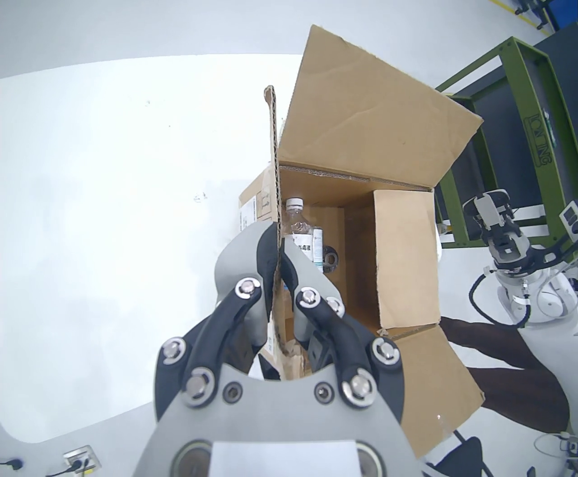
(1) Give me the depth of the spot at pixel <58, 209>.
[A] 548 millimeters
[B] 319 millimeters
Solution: B
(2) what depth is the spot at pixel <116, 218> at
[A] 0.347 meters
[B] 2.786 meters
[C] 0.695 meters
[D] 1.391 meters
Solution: A
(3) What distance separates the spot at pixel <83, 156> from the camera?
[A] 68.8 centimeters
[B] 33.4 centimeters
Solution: B
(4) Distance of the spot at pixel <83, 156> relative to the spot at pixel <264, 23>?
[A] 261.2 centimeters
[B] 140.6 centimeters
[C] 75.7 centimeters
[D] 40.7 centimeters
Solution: B
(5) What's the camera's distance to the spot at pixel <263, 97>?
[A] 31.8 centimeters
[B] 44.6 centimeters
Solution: B
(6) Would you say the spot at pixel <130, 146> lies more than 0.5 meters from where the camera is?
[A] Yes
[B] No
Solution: B
